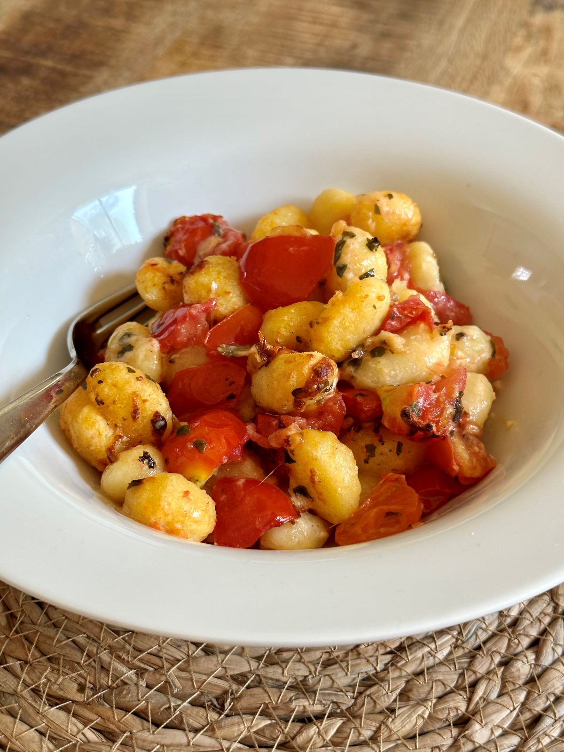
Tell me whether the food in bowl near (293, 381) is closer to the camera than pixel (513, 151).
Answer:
yes
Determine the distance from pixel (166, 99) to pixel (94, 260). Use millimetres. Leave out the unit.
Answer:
74
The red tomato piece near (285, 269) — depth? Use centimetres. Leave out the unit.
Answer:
37.8
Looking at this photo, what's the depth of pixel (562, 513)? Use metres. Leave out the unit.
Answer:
0.308
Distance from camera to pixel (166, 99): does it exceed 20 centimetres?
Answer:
yes
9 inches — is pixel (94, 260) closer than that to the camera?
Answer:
no
